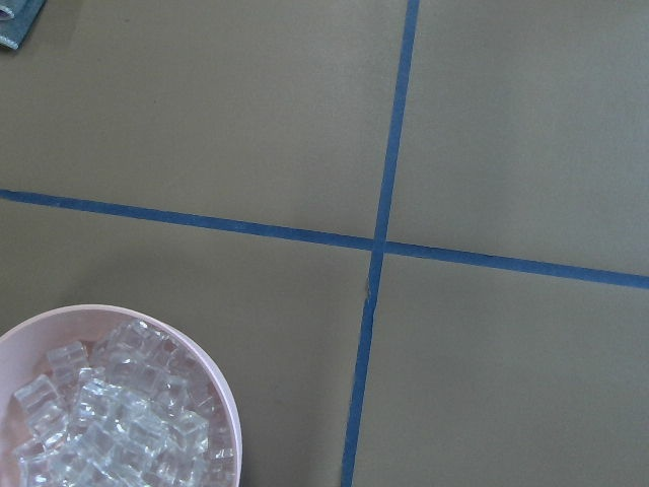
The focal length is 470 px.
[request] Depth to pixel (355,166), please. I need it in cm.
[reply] approximately 40.7 centimetres
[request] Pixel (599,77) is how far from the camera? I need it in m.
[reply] approximately 0.400 metres
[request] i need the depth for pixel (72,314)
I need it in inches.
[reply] approximately 12.4 inches
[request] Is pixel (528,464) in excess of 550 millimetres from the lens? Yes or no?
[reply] no
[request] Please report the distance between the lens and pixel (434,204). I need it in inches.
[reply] approximately 15.6 inches
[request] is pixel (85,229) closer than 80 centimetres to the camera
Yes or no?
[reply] yes
